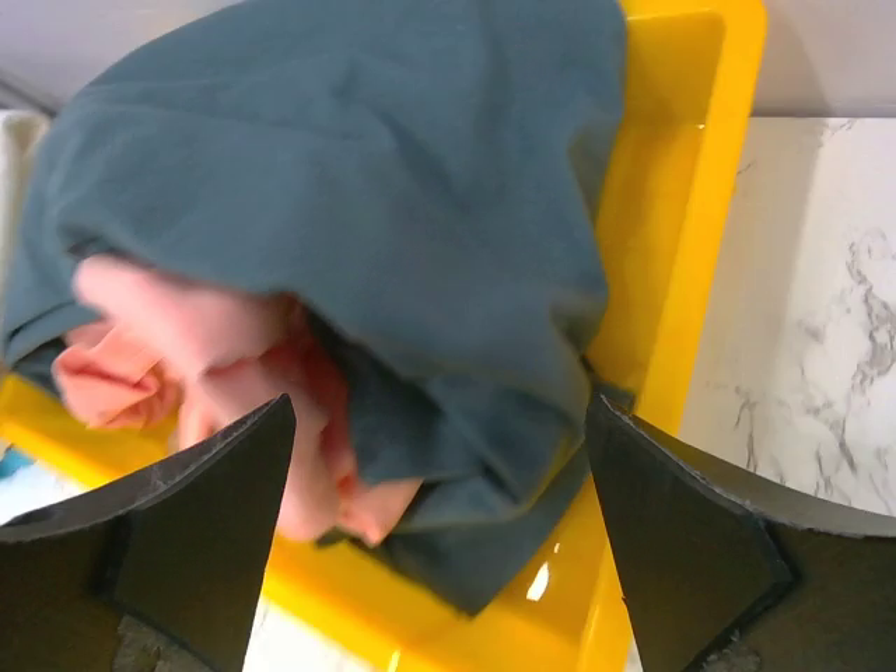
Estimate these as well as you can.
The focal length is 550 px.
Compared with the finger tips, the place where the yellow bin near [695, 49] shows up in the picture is higher.
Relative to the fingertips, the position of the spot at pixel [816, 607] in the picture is lower.
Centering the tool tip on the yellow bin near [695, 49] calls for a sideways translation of 91 mm to the right.
